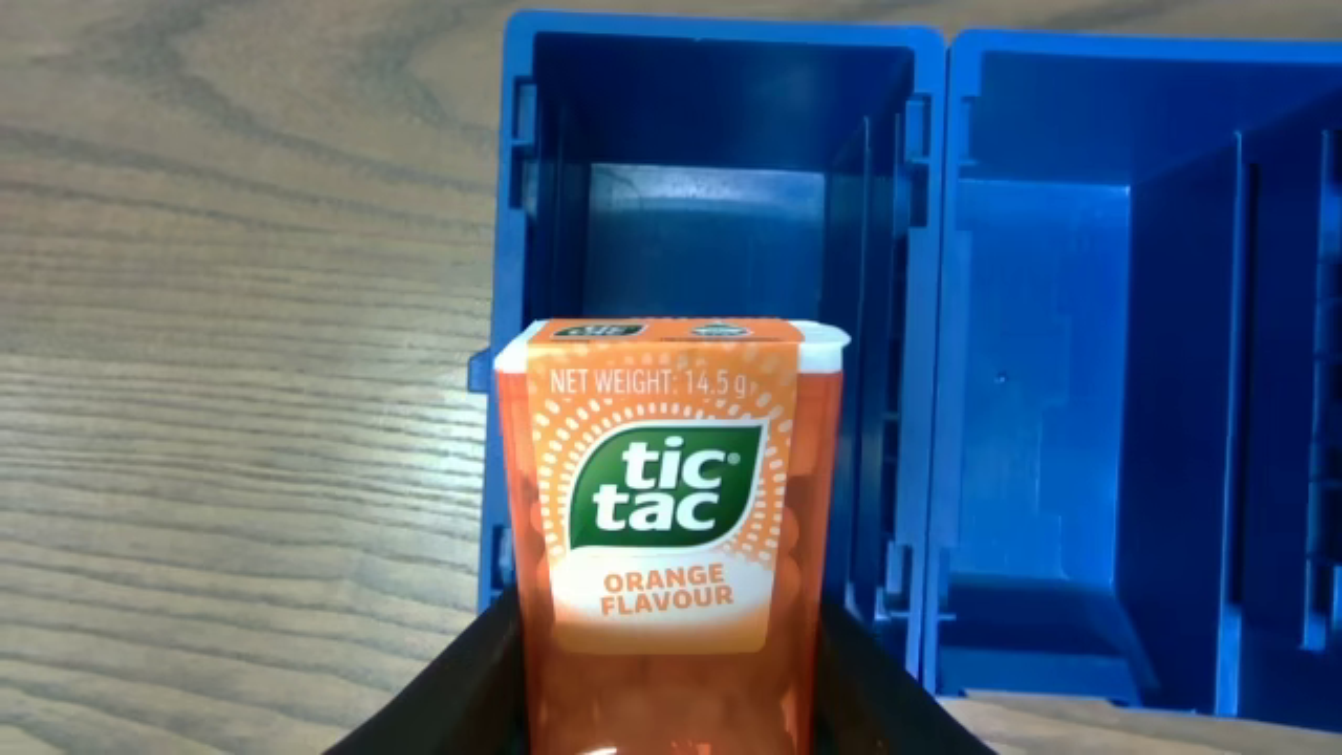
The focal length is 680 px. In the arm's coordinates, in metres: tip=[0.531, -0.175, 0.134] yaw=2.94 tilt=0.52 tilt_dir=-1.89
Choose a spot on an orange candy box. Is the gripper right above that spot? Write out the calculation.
Orange candy box: at (672, 523)
Spot straight below the gripper: (657, 630)
Error right in the picture ~ 0.000 m
Error up in the picture ~ 0.019 m
Picture right, in the arm's axes = (cos(yaw), sin(yaw)) = (cos(2.94), sin(2.94)) = (-0.980, 0.200)
Picture up, in the arm's axes = (-sin(yaw), cos(yaw)) = (-0.200, -0.980)
Move = error right * picture right + error up * picture up = 0.000 * (-0.980, 0.200) + 0.019 * (-0.200, -0.980) = (-0.004, -0.019) m
Goal = tip + move = (0.531, -0.175) + (-0.004, -0.019) = (0.527, -0.194) m
Distance to move = sqrt((-0.004)**2 + (-0.019)**2) = 0.019 m
Lined up (within 0.02 m)? 0.019 < 0.02, so yes
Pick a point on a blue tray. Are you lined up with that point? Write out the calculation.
Blue tray: at (713, 231)
Spot straight below the gripper: (657, 630)
Error right in the picture ~ 0.017 m
Error up in the picture ~ 0.091 m
Picture right, in the arm's axes = (cos(yaw), sin(yaw)) = (cos(2.94), sin(2.94)) = (-0.980, 0.200)
Picture up, in the arm's axes = (-sin(yaw), cos(yaw)) = (-0.200, -0.980)
Move = error right * picture right + error up * picture up = 0.017 * (-0.980, 0.200) + 0.091 * (-0.200, -0.980) = (-0.035, -0.086) m
Goal = tip + move = (0.531, -0.175) + (-0.035, -0.086) = (0.496, -0.261) m
Distance to move = sqrt((-0.035)**2 + (-0.086)**2) = 0.093 m
Lined up (within 0.02 m)? 0.093 >= 0.02, so no
